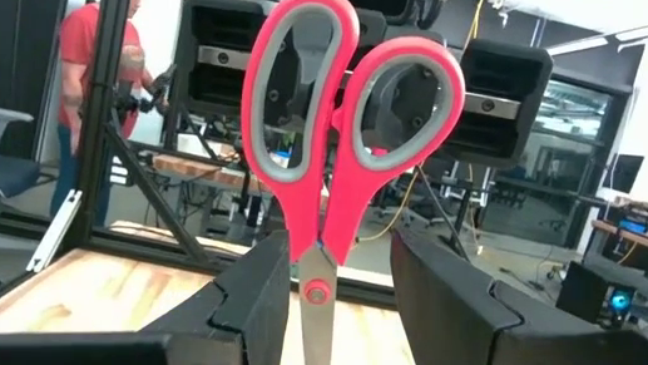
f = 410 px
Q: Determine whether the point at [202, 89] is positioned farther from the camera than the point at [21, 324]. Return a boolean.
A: false
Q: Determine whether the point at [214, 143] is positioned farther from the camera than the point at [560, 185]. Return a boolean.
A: false
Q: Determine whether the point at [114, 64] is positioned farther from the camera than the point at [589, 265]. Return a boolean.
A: false
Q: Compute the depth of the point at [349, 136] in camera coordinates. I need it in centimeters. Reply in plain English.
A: From the viewpoint of this photo, the point at [349, 136] is 12.6 cm away.
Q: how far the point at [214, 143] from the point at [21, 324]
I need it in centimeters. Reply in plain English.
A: The point at [214, 143] and the point at [21, 324] sit about 164.6 cm from each other.
